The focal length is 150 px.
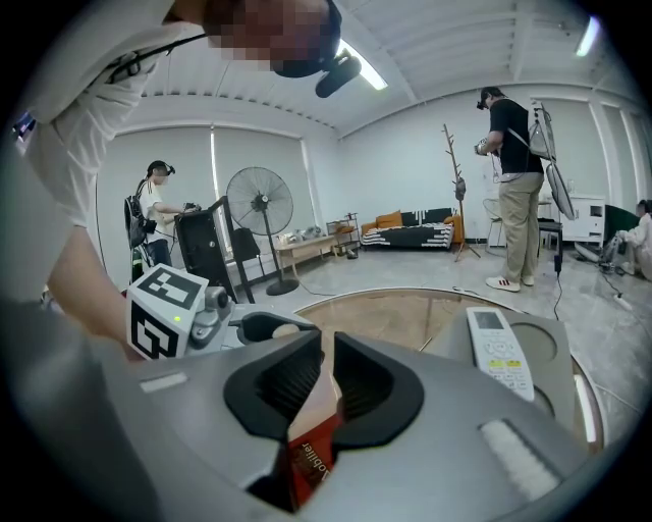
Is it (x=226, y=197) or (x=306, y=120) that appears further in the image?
(x=306, y=120)

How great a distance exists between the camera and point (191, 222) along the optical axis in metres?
1.16

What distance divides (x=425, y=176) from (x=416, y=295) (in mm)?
2861

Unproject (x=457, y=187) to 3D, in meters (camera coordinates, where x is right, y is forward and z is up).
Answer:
(1.470, 1.366, 0.808)

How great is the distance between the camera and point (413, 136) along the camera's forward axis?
216.4cm

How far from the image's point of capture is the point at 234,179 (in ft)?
4.10

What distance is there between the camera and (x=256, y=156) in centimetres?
212.4

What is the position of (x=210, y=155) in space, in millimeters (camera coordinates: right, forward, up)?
(-1709, 1643, 1472)

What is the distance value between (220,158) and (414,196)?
3.28 metres

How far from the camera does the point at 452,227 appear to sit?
181.8cm

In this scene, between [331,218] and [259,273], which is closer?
[259,273]

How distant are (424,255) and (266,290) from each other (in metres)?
2.17

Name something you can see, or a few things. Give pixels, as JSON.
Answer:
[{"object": "thin red packet", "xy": [307, 460]}]

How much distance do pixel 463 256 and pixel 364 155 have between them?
8.772 ft

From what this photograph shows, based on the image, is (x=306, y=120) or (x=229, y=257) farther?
(x=306, y=120)

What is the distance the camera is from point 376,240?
263.7 centimetres

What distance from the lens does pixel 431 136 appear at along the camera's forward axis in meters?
1.97

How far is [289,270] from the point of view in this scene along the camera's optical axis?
242.9 centimetres
